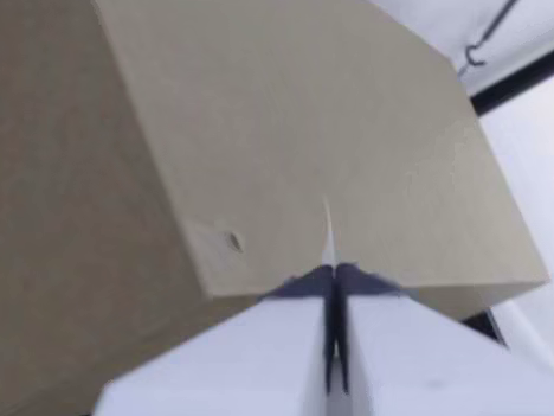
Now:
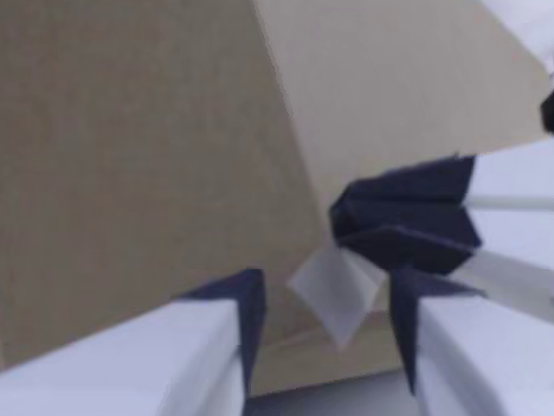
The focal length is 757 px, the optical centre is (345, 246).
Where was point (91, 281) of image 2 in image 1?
out of view
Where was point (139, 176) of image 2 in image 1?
[12, 185]
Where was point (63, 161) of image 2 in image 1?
out of view
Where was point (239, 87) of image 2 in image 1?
[94, 96]
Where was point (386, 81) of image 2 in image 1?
[253, 82]
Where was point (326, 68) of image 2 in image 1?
[181, 74]
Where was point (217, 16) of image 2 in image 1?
[70, 33]
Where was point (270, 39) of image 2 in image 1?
[118, 51]
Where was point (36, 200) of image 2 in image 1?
out of view
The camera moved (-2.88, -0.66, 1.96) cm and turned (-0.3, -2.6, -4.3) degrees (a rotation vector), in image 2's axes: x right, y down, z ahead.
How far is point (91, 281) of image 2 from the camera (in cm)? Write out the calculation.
Match in image 1: out of view, so can't triangulate
Depth by eye: about 20.8 cm
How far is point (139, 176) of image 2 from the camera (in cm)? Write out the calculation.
Match in image 1: (12, 185)
Lens distortion: small
Without the rotation = (12, 185) rotated by (0.3, 2.6, 4.3) degrees = (58, 159)
Shift in x = 58 - 139 = -81 px
Pixels from centre = 58 - 345 = -287 px
Depth = (focal length * move right - pixels from centre * move ahead) / shift = (757 * (-2.88) - (-287) * 1.96) / (-81) = (-2180.16 - (-562.52)) / (-81) = -1617.64 / (-81) = 20.0 cm
